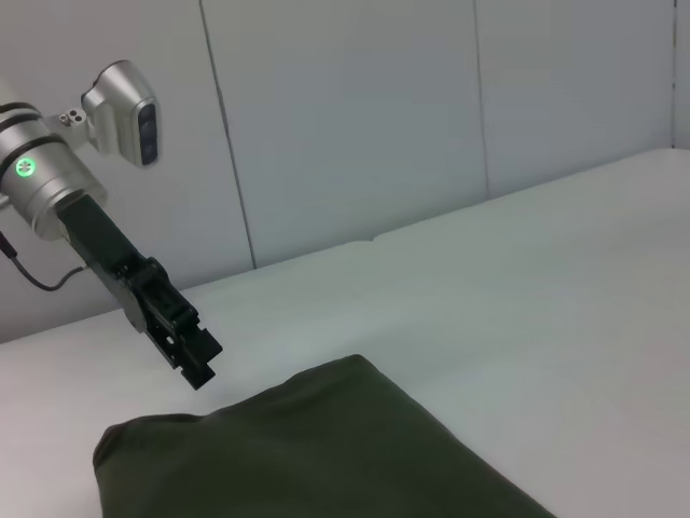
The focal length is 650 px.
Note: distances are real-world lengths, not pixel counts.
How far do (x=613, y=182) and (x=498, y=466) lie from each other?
0.71 meters

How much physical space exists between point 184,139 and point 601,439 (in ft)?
1.96

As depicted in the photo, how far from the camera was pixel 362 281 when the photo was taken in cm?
75.5

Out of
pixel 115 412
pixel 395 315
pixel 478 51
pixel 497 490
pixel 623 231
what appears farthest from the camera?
pixel 478 51

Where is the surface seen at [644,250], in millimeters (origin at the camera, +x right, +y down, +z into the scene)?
(312, -11, 703)

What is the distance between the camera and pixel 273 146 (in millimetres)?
856

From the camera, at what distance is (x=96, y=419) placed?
54.0 cm

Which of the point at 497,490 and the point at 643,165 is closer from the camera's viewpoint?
the point at 497,490

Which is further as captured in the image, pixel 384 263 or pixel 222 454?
pixel 384 263

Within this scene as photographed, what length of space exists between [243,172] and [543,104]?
0.49m

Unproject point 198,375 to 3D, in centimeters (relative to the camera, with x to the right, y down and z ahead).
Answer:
(-10.6, 7.9, 45.4)

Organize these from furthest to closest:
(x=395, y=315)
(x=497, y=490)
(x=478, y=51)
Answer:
1. (x=478, y=51)
2. (x=395, y=315)
3. (x=497, y=490)

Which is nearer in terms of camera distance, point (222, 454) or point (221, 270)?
point (222, 454)

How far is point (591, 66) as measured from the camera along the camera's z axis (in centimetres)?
104.9

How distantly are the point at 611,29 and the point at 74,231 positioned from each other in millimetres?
918

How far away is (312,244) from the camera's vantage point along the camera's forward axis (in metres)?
0.91

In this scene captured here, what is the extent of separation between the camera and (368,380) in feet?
1.67

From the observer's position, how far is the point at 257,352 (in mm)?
611

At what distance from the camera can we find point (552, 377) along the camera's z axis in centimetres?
48.5

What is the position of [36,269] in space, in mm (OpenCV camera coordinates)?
(-367, 9, 767)

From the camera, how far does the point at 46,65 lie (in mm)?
725

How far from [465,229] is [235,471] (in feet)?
1.77

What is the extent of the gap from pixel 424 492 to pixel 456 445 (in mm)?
50
